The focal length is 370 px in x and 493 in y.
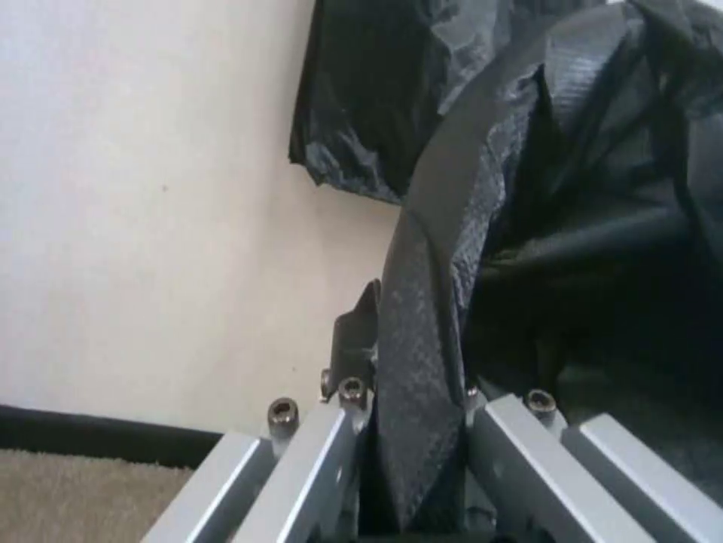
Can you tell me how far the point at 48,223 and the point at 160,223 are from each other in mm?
111

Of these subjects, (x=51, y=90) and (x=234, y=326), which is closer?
(x=51, y=90)

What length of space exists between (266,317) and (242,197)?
13.0cm

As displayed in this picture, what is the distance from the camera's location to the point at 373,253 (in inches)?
19.10

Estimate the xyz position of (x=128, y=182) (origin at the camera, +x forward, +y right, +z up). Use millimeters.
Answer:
(388, -247, 74)

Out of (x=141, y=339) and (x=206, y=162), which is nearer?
(x=206, y=162)

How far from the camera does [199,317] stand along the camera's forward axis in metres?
0.471

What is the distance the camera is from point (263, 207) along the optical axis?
43.0cm

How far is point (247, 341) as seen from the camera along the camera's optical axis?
1.643 ft

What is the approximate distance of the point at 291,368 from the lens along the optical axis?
1.755ft

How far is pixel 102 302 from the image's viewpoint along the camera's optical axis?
0.436 metres

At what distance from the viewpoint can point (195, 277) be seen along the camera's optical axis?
44.8 cm

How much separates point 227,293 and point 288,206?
118mm

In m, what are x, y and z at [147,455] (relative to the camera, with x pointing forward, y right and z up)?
(0.533, -0.311, -0.198)

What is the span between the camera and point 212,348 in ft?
1.619

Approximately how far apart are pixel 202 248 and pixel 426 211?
37.7 centimetres

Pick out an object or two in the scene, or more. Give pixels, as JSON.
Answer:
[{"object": "film", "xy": [422, 317]}]

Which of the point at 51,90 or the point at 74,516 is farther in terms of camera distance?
the point at 74,516
